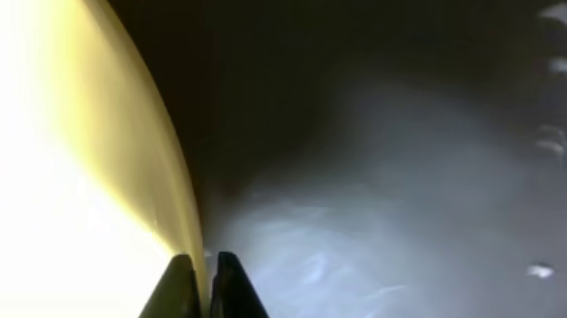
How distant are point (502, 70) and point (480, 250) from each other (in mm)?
37

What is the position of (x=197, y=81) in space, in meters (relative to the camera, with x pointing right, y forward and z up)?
(-0.017, 0.099, 0.015)

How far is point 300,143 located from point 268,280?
0.034 meters

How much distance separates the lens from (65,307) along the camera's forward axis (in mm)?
112

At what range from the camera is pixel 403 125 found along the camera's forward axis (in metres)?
0.102

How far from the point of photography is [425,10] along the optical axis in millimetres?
93

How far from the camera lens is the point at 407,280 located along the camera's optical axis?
0.380 ft

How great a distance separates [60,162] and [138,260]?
26 millimetres

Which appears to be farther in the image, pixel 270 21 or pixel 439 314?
pixel 439 314

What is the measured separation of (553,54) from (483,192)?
0.092 feet

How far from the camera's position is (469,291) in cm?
11.6

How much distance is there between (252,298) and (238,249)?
3.7 centimetres

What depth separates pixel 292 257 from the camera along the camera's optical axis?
11.5cm

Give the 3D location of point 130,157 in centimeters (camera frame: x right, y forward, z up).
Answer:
(-3.0, 9.7, 0.0)

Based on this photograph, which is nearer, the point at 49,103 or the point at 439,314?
the point at 49,103

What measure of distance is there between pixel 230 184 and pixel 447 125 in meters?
0.043

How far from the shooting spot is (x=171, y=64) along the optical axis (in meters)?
0.098

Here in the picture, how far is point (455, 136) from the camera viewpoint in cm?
10.2

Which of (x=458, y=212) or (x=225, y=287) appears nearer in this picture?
(x=225, y=287)

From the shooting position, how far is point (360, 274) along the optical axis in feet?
0.380

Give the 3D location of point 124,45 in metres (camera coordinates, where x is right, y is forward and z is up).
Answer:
(-0.029, 0.091, 0.021)
